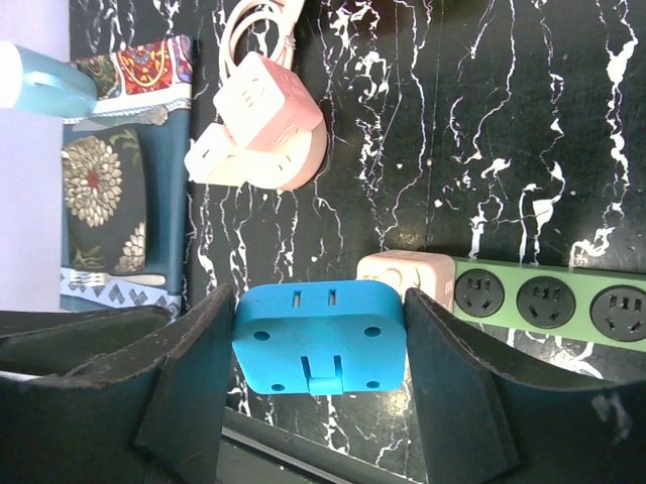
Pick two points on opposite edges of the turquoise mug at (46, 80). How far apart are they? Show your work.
Actual size ≈ 7.5 cm
Edge pixels: (41, 113), (50, 58)
Size in the image = sqrt((50 - 41)^2 + (113 - 58)^2) = 56 px
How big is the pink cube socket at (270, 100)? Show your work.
Actual size ≈ 8.1 cm
Edge pixels: (231, 136), (297, 76)
Size in the image = sqrt((297 - 231)^2 + (136 - 76)^2) = 89 px
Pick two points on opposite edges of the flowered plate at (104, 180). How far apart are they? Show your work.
Actual size ≈ 19.7 cm
Edge pixels: (99, 131), (111, 272)
Size in the image = sqrt((111 - 99)^2 + (272 - 131)^2) = 142 px
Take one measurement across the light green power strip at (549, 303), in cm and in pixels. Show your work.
Actual size ≈ 4.8 cm
Edge pixels: (546, 334), (554, 267)
Size in the image = sqrt((554 - 546)^2 + (334 - 267)^2) = 67 px
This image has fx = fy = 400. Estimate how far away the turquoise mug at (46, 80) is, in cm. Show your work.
Depth = focal length * actual size / size in the image = 400 * 7.5 / 56 = 53.6 cm
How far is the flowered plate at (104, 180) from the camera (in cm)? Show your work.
Depth = focal length * actual size / size in the image = 400 * 19.7 / 142 = 55.5 cm
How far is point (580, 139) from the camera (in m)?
0.28
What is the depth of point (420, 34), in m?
0.34
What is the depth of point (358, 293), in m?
0.14
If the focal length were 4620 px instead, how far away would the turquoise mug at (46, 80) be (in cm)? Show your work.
Depth = focal length * actual size / size in the image = 4620 * 7.5 / 56 = 618.8 cm
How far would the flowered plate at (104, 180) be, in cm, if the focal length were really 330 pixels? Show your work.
Depth = focal length * actual size / size in the image = 330 * 19.7 / 142 = 45.8 cm
